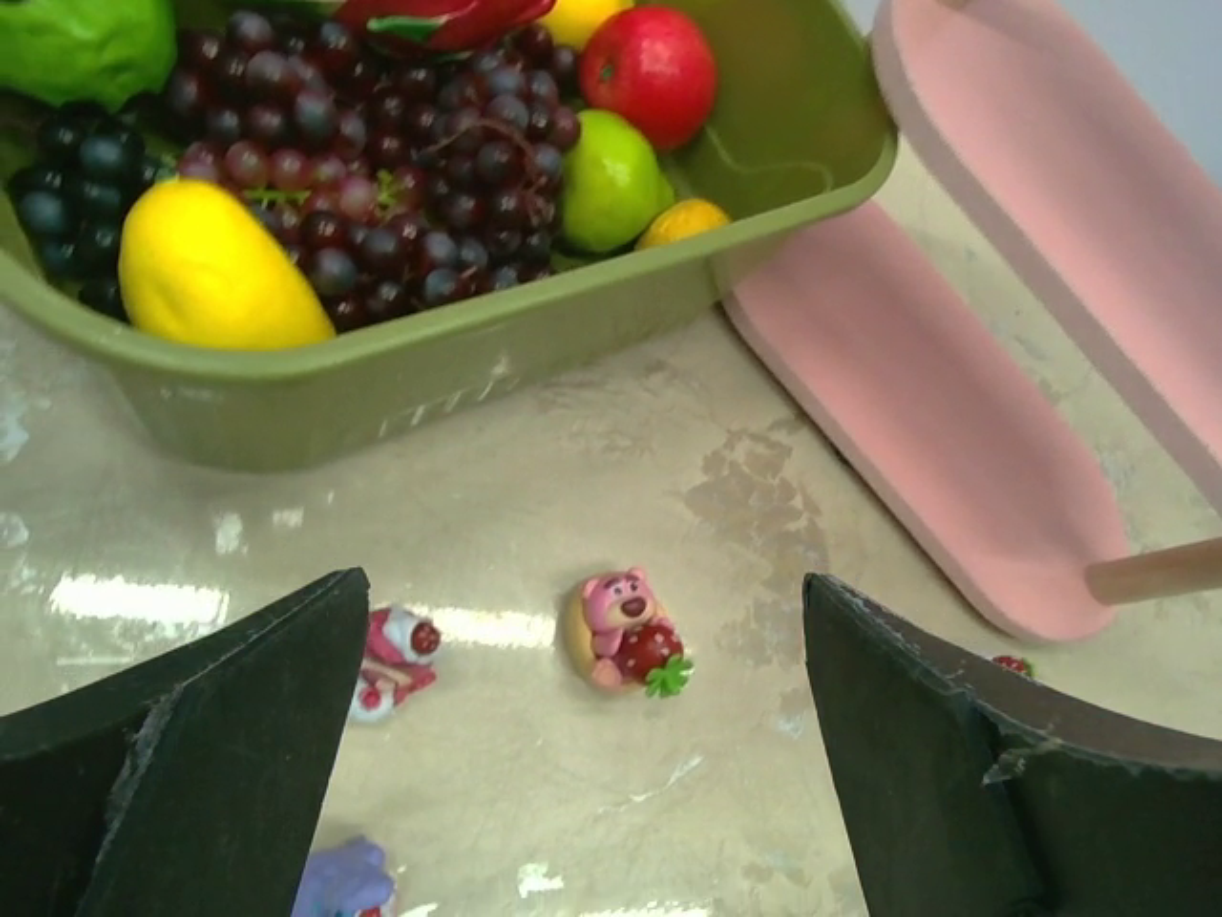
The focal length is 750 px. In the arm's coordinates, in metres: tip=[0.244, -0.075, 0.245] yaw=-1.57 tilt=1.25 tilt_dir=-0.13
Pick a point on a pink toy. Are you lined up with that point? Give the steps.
Pink toy: at (405, 640)
Where the gripper would land, going straight down: (420, 687)
Error right in the picture ≈ -0.014 m
Error up in the picture ≈ 0.013 m
Picture right, in the arm's axes = (cos(yaw), sin(yaw)) = (cos(-1.57), sin(-1.57)) = (0.001, -1.000)
Picture up, in the arm's axes = (-sin(yaw), cos(yaw)) = (1.000, 0.001)
Move = error right * picture right + error up * picture up = -0.014 * (0.001, -1.000) + 0.013 * (1.000, 0.001) = (0.013, 0.014) m
Goal = tip + move = (0.244, -0.075) + (0.013, 0.014) = (0.257, -0.061) m
Distance to move = sqrt(0.013^2 + 0.014^2) = 0.019 m
Lined up (within 0.02 m)? 0.019 < 0.02, so yes
